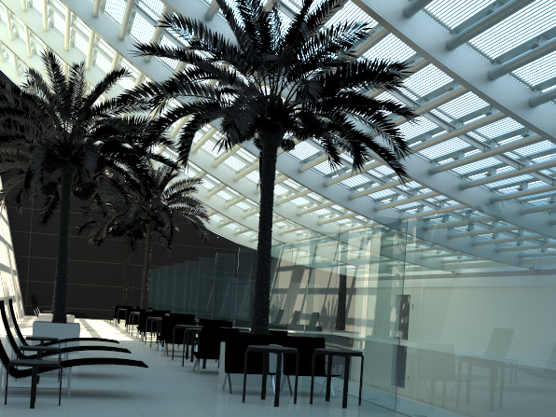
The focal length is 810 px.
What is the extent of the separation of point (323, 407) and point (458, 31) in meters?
7.53

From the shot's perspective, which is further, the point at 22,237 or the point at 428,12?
the point at 22,237

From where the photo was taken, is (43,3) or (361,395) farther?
(43,3)

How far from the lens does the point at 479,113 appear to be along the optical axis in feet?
56.9

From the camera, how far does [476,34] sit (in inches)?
545

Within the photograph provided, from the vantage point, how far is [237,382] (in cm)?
1320

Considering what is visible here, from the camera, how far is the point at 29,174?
66.4ft

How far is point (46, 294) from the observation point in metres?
42.2

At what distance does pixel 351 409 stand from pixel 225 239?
34.3m

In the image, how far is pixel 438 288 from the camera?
999 centimetres

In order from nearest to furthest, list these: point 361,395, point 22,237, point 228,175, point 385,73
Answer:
point 361,395 → point 385,73 → point 228,175 → point 22,237

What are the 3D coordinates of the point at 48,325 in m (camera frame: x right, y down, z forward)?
(-5.03, 2.57, 17.98)

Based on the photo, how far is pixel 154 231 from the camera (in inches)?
1593

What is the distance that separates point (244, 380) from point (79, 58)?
74.6ft

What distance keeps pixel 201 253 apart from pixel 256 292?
101 ft

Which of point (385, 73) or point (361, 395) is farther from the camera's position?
point (385, 73)

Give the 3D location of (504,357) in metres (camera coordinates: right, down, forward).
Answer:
(2.38, 1.56, 8.32)

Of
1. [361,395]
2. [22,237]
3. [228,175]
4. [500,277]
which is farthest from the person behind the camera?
[22,237]

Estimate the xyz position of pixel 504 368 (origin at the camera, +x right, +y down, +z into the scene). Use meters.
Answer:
(2.38, 1.68, 8.29)

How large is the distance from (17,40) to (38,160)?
21.0 metres

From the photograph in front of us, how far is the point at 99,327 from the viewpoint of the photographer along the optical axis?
32.2 metres

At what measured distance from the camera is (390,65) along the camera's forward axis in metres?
14.0

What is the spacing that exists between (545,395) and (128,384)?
6880 millimetres
